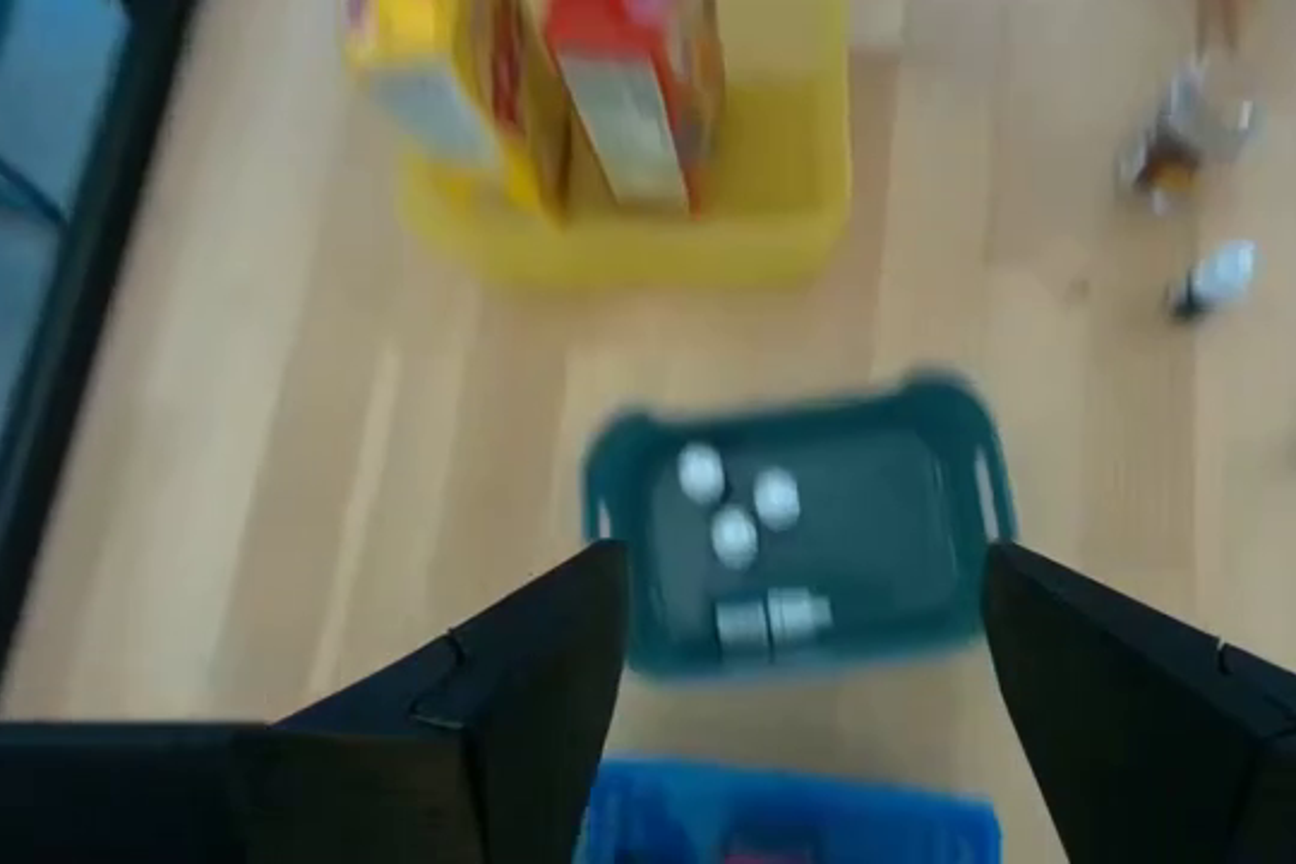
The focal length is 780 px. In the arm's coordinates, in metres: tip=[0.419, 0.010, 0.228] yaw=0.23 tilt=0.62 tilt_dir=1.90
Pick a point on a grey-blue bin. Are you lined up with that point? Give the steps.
Grey-blue bin: pixel (783, 558)
Where the gripper would land if lowered vertically: (797, 624)
Gap right in the image: about -0.006 m
Gap up in the image: about 0.029 m
Image right, in the arm's axes = (cos(yaw), sin(yaw)) = (cos(0.23), sin(0.23)) = (0.974, 0.228)
Image up, in the arm's axes = (-sin(yaw), cos(yaw)) = (-0.228, 0.974)
Move = gap right * image right + gap up * image up = -0.006 * (0.974, 0.228) + 0.029 * (-0.228, 0.974) = (-0.012, 0.027) m
Target = tip + move = (0.419, 0.010) + (-0.012, 0.027) = (0.407, 0.037) m
Length of the move = sqrt((-0.012)^2 + 0.027^2) = 0.030 m
Lined up (within 0.02 m)? 0.030 >= 0.02, so no
